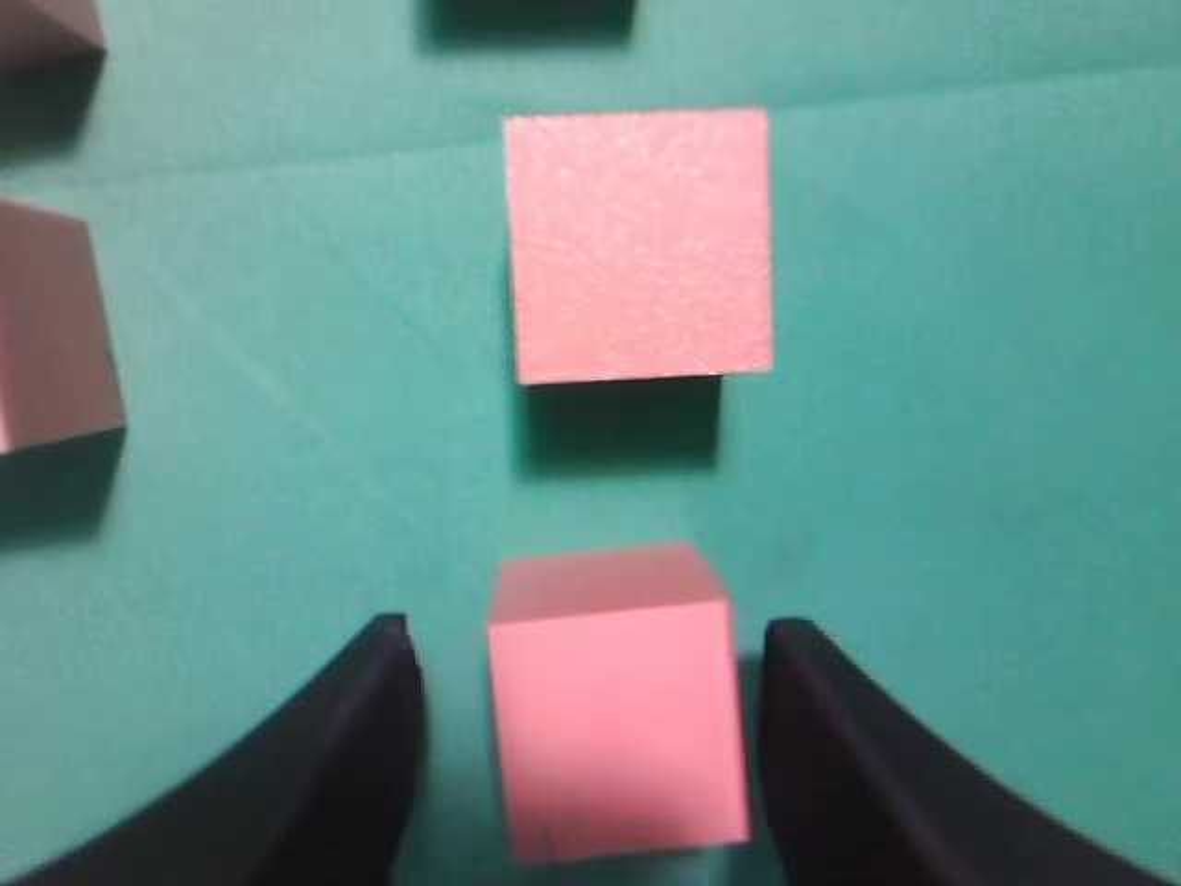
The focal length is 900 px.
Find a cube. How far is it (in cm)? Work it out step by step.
Pixel: (613, 641)
Edges: (495, 715), (737, 690)
Apparent size = sqrt((737 - 495)^2 + (715 - 690)^2) = 243 px
Physical size ≈ 3.0 cm
Depth = focal length * physical size / apparent size = 900 * 3.0 / 243 = 11.1 cm
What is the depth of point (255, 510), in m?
0.137
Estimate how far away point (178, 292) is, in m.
0.133
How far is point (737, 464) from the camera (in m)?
0.141
